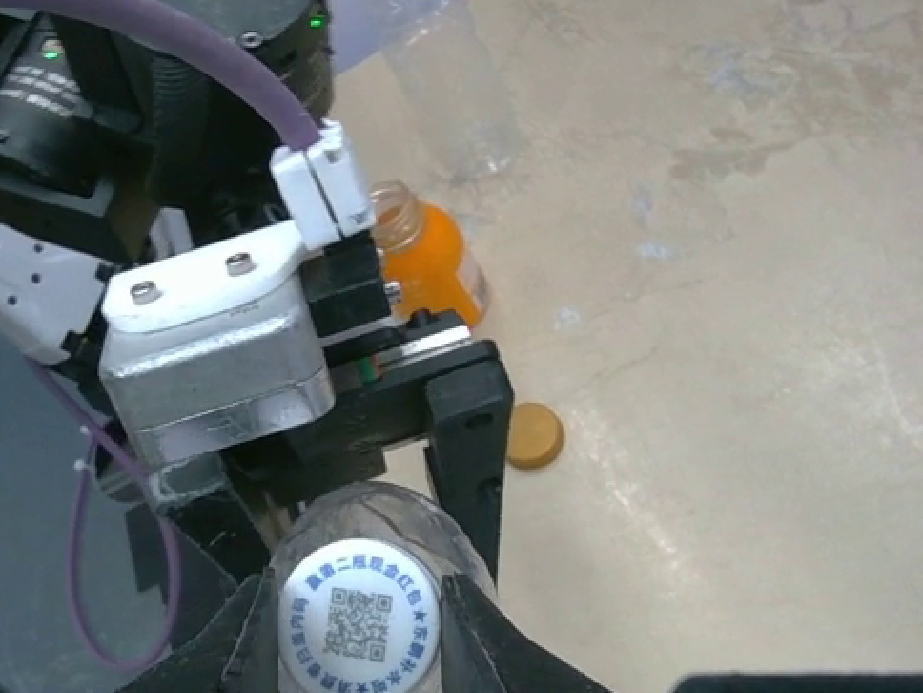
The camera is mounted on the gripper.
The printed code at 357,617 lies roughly 6 millimetres from the fingertips.
